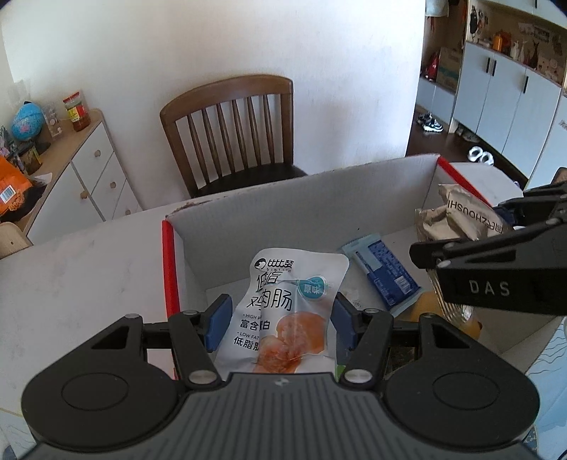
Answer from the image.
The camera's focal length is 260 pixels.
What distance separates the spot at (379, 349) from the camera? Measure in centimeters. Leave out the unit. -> 7.1
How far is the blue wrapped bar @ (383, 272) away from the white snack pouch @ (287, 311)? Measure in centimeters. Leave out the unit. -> 15.4
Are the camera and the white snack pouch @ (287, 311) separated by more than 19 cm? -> No
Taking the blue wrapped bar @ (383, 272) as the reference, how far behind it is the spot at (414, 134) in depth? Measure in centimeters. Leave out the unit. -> 180.9
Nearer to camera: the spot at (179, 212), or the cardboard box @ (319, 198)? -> spot at (179, 212)
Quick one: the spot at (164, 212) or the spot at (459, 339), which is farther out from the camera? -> spot at (164, 212)
